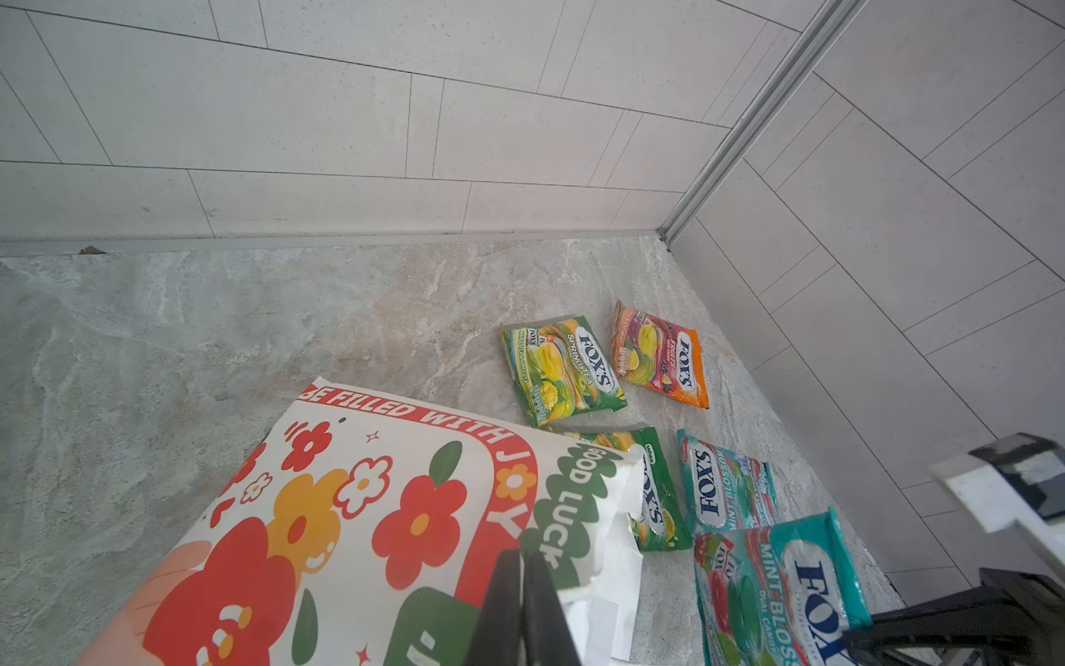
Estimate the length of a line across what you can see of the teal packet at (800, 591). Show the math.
True size ~ 13.2 cm
Opposite edges: (698, 604), (860, 584)
Size in pixels = sqrt((860 - 698)**2 + (604 - 584)**2) = 163 px
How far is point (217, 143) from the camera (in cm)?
39.7
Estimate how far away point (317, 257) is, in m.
0.48
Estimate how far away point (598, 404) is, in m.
0.48
